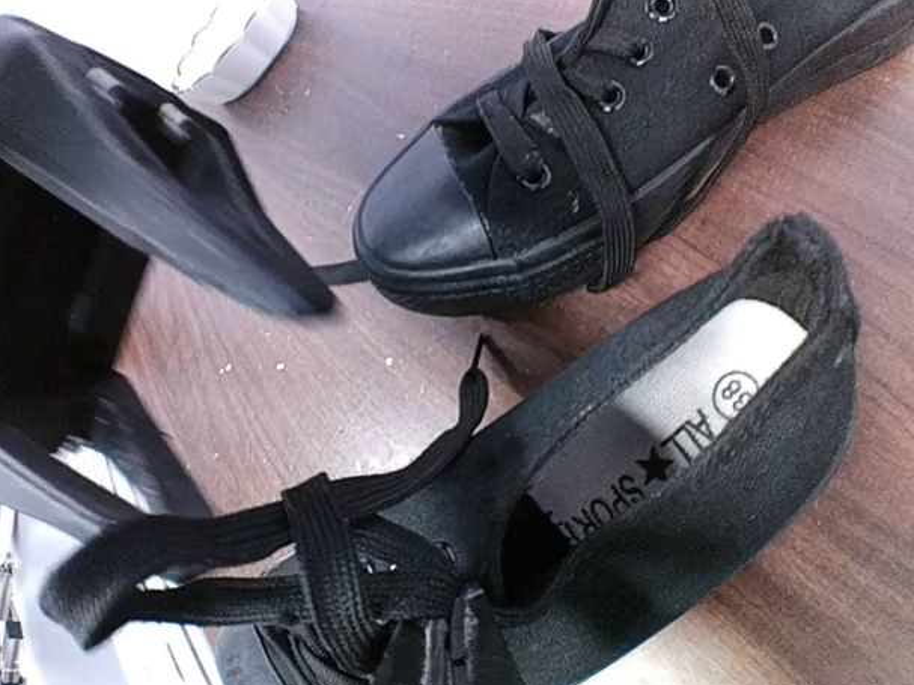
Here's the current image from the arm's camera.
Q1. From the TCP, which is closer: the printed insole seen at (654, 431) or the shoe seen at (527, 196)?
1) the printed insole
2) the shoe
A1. 1

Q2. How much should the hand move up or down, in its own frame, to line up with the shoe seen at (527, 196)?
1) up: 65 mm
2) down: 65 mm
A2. 1

